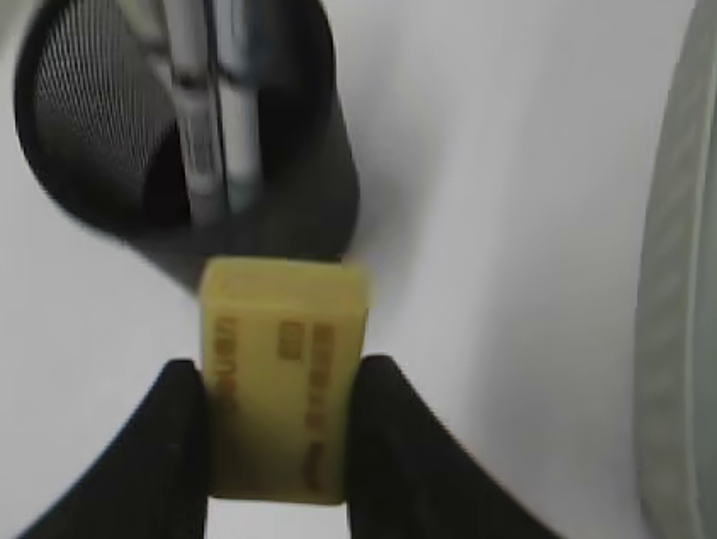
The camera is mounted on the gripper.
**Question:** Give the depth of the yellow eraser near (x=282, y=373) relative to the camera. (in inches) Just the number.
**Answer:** 4.1

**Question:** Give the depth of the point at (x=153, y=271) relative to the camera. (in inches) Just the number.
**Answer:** 10.8

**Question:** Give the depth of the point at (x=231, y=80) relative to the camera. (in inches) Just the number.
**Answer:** 8.1

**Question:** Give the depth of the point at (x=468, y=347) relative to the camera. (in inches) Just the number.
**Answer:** 10.3

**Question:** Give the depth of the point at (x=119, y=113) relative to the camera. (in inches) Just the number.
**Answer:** 9.7

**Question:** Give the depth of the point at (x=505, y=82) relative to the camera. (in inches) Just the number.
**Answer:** 10.9

